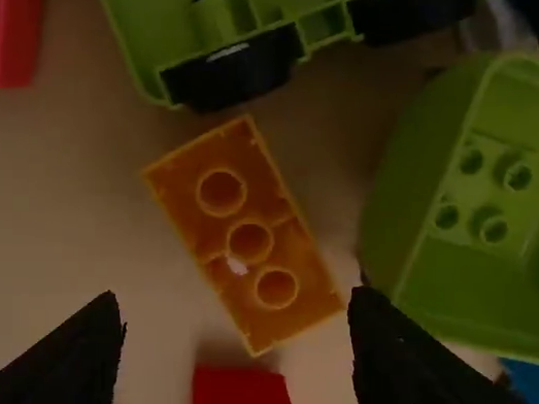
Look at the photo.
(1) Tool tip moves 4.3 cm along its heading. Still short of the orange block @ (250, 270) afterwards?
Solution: No.
